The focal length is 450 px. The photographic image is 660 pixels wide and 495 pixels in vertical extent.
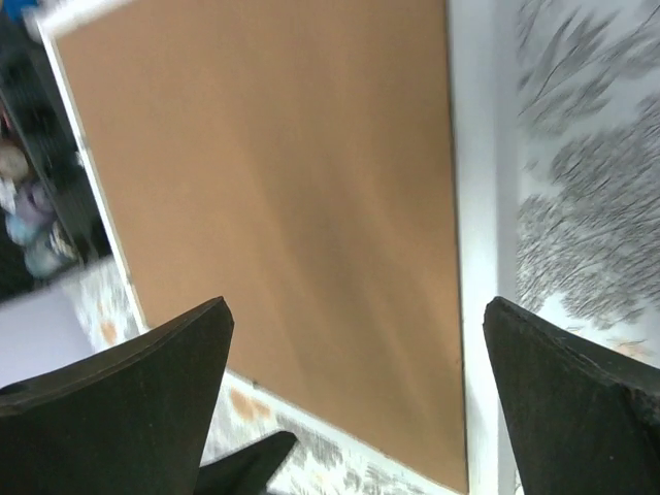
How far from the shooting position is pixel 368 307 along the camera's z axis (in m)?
0.260

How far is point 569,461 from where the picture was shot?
0.281 ft

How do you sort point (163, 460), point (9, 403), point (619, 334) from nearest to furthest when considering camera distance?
point (9, 403) → point (163, 460) → point (619, 334)

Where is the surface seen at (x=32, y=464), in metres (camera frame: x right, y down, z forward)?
(-0.040, 0.030, 0.063)

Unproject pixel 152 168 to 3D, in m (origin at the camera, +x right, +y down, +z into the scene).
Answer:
(-0.147, -0.065, 0.380)

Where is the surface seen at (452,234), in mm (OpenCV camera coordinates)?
(57, -6, 203)

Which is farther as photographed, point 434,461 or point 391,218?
point 434,461

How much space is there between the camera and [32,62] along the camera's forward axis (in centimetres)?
46.9

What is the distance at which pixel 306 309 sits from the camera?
30.2 cm

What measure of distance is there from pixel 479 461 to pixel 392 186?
6.32 inches

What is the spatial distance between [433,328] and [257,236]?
141 mm

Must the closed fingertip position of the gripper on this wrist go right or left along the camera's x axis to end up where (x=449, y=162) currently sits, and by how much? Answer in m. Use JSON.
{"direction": "right", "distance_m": 0.043}

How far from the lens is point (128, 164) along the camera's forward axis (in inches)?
16.10

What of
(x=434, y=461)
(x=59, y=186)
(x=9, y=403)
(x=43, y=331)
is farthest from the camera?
(x=43, y=331)

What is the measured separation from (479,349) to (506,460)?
74 mm

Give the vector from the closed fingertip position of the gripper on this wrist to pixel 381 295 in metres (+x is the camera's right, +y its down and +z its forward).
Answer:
(0.020, 0.007, 0.101)

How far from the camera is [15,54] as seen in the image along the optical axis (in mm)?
464

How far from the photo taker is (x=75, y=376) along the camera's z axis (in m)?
0.085

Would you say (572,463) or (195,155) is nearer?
(572,463)

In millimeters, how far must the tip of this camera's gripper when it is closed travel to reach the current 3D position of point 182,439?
65

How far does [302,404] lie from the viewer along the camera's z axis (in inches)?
13.80

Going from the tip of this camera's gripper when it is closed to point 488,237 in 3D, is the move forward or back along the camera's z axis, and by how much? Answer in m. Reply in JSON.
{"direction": "forward", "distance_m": 0.045}

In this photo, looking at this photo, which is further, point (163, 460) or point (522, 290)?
point (522, 290)

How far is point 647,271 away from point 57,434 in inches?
7.94

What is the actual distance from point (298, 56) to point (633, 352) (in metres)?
0.216

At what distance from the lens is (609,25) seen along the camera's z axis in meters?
0.156

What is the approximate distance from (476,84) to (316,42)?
0.299 ft
